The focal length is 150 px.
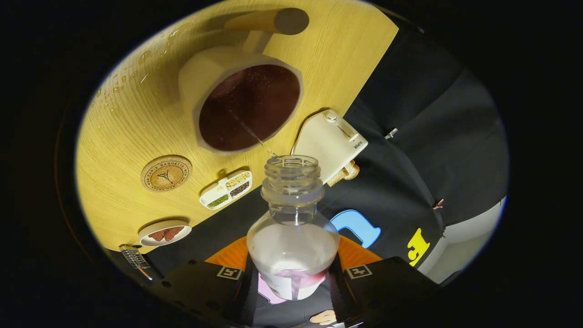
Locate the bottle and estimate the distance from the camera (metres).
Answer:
(294, 241), 0.083 metres

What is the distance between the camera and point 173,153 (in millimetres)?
163

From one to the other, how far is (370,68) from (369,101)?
2.081ft

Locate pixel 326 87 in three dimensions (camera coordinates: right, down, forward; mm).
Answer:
(72, -219, 290)

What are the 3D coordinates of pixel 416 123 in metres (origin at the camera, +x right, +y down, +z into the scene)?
(0.794, -0.351, 0.686)

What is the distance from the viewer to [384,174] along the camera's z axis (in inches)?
32.28

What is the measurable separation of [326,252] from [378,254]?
0.855m

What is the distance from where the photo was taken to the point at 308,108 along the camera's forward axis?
1.098ft

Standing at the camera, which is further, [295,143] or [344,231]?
[344,231]

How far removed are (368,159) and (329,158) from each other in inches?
22.69

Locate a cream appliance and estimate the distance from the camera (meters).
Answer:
(330,141), 0.360 meters

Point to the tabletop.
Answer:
[132,123]

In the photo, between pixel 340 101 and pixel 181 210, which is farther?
pixel 340 101

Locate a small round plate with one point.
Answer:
(165, 233)

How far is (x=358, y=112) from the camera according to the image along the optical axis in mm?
962

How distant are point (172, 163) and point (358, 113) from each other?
1.126 metres

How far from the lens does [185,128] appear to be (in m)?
0.148

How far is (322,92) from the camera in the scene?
30.1cm

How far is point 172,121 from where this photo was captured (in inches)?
4.85

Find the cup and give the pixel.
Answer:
(243, 100)

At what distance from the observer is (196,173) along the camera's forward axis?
24.1 cm

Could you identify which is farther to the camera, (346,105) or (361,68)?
(346,105)

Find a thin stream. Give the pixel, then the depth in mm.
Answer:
(252,133), 128 mm
